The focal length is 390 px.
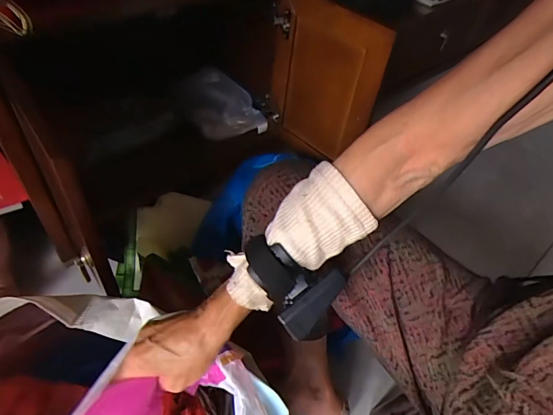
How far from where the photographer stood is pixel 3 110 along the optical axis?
1.832ft

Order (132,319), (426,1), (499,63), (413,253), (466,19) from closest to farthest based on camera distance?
1. (499,63)
2. (413,253)
3. (132,319)
4. (426,1)
5. (466,19)

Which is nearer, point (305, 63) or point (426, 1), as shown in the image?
point (305, 63)

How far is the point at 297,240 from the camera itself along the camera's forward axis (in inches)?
12.61

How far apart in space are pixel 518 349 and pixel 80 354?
55.3cm

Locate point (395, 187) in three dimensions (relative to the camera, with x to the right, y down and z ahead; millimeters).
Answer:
(97, -16, 318)

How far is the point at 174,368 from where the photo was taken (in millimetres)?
333

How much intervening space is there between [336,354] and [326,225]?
20.48 inches

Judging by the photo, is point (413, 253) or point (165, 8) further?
point (165, 8)

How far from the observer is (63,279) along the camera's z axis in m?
0.84

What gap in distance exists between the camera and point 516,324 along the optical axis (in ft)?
1.05

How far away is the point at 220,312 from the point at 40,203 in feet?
1.73

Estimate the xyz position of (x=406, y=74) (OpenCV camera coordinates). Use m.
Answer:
(0.464, -0.476, 1.395)

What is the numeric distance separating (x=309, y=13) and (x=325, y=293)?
60.2cm

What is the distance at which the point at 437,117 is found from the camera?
274 millimetres

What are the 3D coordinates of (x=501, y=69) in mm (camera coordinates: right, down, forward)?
(133, -81, 230)

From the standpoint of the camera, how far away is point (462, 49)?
4.981 ft

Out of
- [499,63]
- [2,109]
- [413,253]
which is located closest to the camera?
[499,63]

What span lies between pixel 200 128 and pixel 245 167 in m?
0.22

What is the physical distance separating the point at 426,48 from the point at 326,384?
3.975 ft

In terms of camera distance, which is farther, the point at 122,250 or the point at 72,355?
the point at 122,250

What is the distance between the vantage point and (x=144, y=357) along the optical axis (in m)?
0.34

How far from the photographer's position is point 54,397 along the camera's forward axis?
17.86 inches
